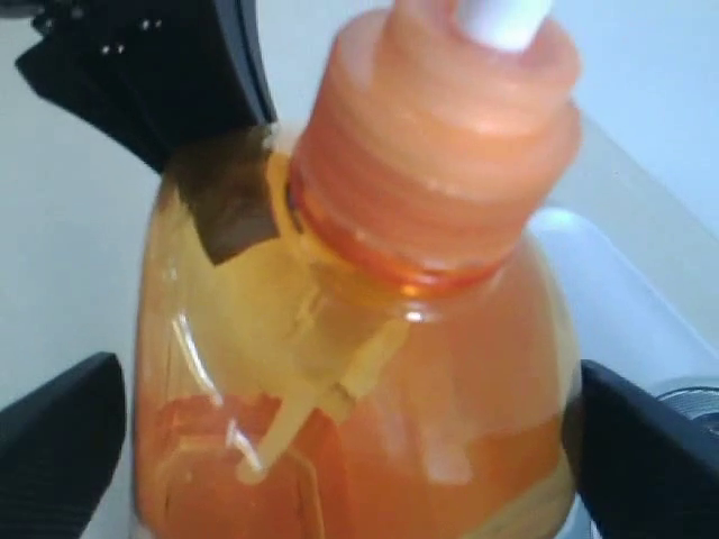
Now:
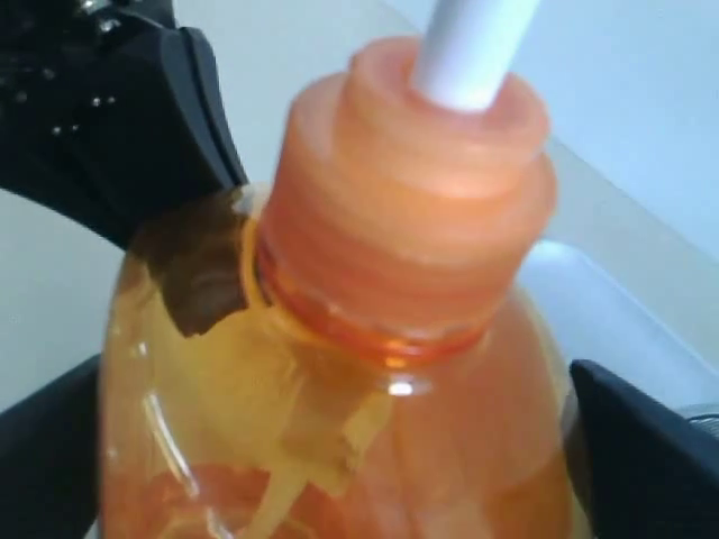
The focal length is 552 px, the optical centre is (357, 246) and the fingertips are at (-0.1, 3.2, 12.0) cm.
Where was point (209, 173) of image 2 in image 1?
[245, 106]
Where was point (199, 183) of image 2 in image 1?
[233, 116]
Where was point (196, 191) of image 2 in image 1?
[230, 123]
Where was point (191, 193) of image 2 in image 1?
[225, 125]
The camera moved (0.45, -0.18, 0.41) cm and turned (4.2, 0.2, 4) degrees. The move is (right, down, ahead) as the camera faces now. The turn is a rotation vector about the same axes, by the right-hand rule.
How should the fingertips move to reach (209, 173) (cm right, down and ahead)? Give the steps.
Match in image 1: (245, 106)
Lens distortion: small
Without the rotation = (245, 106) rotated by (-4.2, -0.2, -4) degrees = (237, 156)
Parallax in x = 237 - 209 = 28 px
Pixels from centre = 237 - 357 = -120 px
Depth = (focal length * move right - pixels from centre * move ahead) / parallax = (552 * 0.45 - (-120) * 0.41) / 28 = (248.4 - (-49.2)) / 28 = 297.6 / 28 = 10.6 cm
Right of the camera = (x - centre x) * depth / focal length = (209 - 357) * 10.6 / 552 = -2.8 cm
Down from the camera = (y - centre y) * depth / focal length = (173 - 246) * 10.6 / 552 = -1.4 cm
From the fingertips = (right, down, depth) - fingertips = (-2.8, -1.4, 10.6) - (-0.1, 3.2, 12.0) = (-2.7, -4.6, -1.4) cm
Between the fingers? no
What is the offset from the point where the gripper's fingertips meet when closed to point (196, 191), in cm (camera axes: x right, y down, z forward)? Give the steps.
Match in image 1: (230, 123)
Lens distortion: small
Without the rotation = (230, 123) rotated by (-4.2, -0.2, -4) degrees = (223, 174)
Parallax in x = 223 - 196 = 27 px
Pixels from centre = 223 - 357 = -134 px
Depth = (focal length * move right - pixels from centre * move ahead) / parallax = (552 * 0.45 - (-134) * 0.41) / 27 = (248.4 - (-54.94)) / 27 = 303.34 / 27 = 11.2 cm
Right of the camera = (x - centre x) * depth / focal length = (196 - 357) * 11.2 / 552 = -3.3 cm
Down from the camera = (y - centre y) * depth / focal length = (191 - 246) * 11.2 / 552 = -1.1 cm
From the fingertips = (right, down, depth) - fingertips = (-3.3, -1.1, 11.2) - (-0.1, 3.2, 12.0) = (-3.2, -4.3, -0.8) cm
Between the fingers? no
